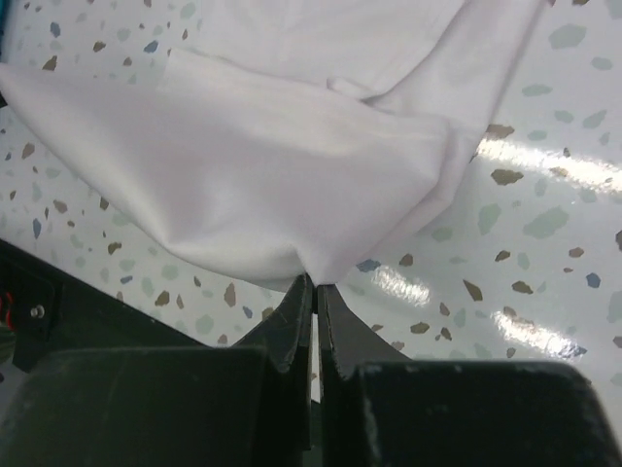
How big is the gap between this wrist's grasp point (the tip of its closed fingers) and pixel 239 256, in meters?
0.032

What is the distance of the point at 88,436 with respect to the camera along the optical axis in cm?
2.9

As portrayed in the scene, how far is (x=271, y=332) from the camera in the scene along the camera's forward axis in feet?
0.295

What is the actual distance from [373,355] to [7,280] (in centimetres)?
51.4

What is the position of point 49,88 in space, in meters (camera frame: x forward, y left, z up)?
(0.201, 0.144, 0.081)

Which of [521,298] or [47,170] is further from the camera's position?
[47,170]

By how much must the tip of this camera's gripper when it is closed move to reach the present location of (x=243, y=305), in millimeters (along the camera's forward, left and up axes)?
(181, 64, -40)

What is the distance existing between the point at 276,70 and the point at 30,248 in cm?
33.4

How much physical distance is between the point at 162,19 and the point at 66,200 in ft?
0.668

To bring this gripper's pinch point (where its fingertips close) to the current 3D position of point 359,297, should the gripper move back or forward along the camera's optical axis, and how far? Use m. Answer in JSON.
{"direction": "forward", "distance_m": 0.147}

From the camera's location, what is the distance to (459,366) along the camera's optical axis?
3.3 cm

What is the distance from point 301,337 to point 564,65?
257 mm

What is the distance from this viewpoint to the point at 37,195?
1.316ft

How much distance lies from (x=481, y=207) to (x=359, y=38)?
0.151 m

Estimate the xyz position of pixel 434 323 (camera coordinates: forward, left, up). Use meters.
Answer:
(0.280, -0.085, -0.061)

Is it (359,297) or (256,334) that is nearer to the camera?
(256,334)

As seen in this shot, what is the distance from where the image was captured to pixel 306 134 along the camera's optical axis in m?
0.278

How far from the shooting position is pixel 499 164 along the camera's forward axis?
0.257m

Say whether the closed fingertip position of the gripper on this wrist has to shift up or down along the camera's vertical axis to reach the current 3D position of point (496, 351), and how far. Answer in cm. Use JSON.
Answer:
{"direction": "down", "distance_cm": 6.1}

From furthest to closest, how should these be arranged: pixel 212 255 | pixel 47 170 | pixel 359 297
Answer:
1. pixel 47 170
2. pixel 359 297
3. pixel 212 255

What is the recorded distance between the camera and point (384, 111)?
27.4 centimetres

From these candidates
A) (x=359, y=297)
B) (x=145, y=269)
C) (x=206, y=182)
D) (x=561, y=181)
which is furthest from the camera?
(x=145, y=269)

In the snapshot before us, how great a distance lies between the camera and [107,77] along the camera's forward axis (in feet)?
1.172

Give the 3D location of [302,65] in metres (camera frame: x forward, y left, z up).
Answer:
(0.295, 0.012, 0.134)

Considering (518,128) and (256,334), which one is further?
(518,128)

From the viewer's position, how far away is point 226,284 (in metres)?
0.334

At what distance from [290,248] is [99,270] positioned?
0.318 meters
